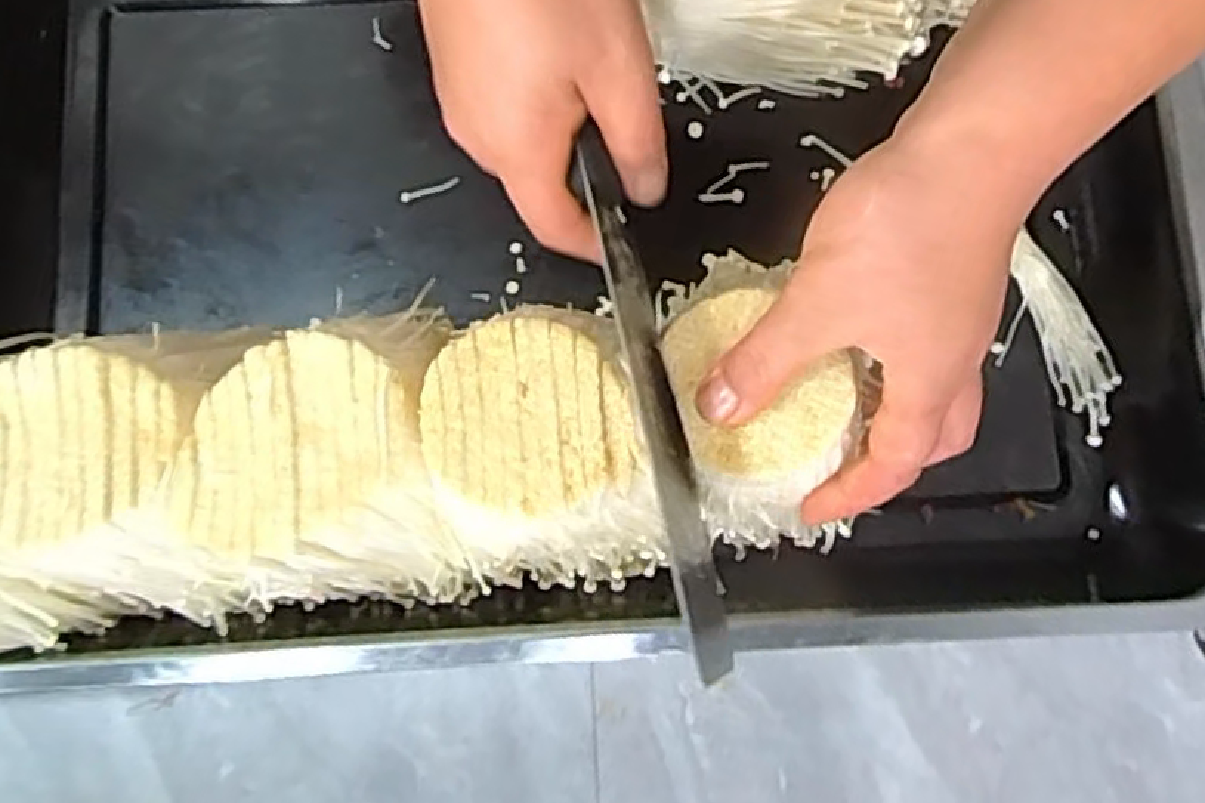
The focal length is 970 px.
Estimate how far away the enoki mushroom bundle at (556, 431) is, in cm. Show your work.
Edge pixels: (544, 306), (544, 588)
True size ~ 11.5 cm
Size in pixels = 588 - 306 = 282 px
Depth = focal length * true size / size in pixels = 970 * 11.5 / 282 = 39.6 cm
